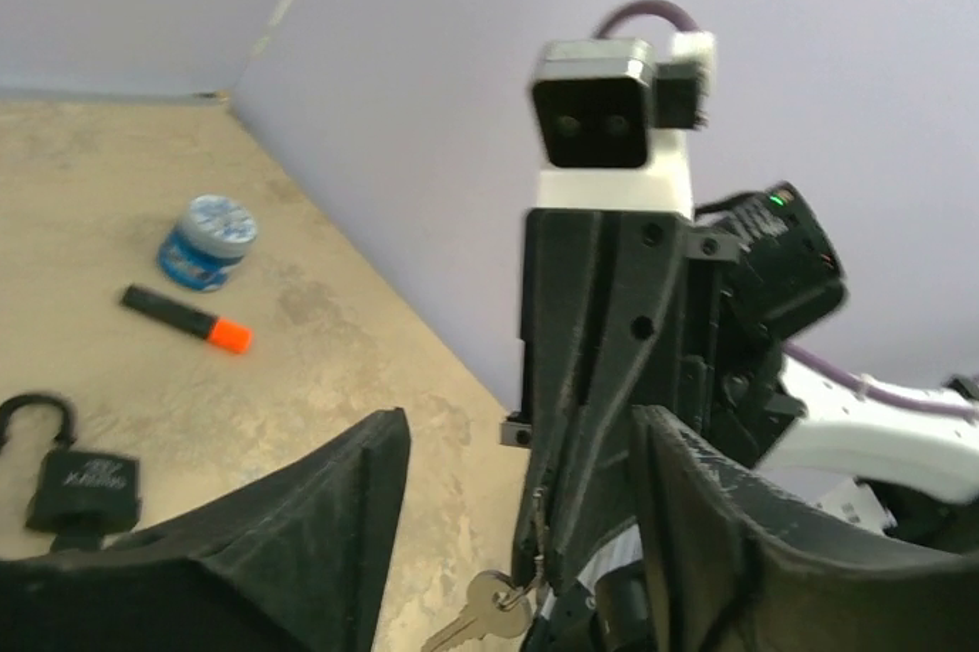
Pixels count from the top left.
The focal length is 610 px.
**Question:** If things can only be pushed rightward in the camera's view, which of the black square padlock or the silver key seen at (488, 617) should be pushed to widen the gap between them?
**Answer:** the silver key

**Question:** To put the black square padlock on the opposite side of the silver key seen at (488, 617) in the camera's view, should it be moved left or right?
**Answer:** right

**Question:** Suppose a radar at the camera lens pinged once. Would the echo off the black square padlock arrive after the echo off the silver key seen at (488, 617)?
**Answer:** yes

